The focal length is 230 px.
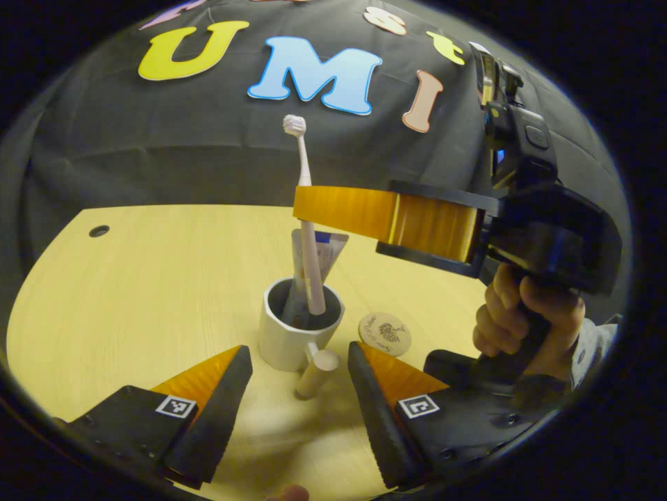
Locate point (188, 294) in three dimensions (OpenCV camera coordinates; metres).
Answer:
(-0.223, 0.078, 0.286)

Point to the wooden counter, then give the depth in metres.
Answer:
(135, 299), 0.231 metres

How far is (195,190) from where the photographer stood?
556 millimetres

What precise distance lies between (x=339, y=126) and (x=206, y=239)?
527 millimetres

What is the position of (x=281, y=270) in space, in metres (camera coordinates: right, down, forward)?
(-0.099, 0.043, 0.416)

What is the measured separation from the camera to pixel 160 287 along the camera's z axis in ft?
0.89

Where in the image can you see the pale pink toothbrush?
(309, 257)

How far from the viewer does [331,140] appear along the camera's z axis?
0.61 metres

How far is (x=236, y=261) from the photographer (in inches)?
15.51

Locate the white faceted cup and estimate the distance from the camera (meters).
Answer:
(291, 341), 0.198 meters

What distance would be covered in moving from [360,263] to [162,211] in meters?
0.54

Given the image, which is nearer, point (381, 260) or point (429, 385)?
point (429, 385)

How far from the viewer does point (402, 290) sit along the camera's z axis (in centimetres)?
47.7

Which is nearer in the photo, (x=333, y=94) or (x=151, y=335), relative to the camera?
(x=151, y=335)

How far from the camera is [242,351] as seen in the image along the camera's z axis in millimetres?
133

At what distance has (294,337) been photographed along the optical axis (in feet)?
0.63

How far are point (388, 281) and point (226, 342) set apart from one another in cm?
36.8

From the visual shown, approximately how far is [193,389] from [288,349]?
14.1 centimetres

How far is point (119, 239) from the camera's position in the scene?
31.6 centimetres

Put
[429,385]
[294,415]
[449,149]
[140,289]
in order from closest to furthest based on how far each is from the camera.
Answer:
[429,385], [294,415], [140,289], [449,149]
